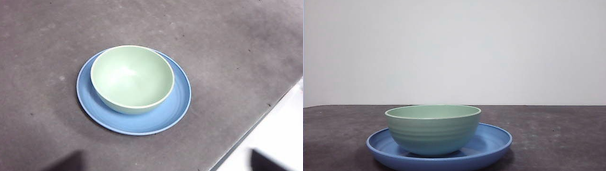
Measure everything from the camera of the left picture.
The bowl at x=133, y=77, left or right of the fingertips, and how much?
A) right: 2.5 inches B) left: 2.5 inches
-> B)
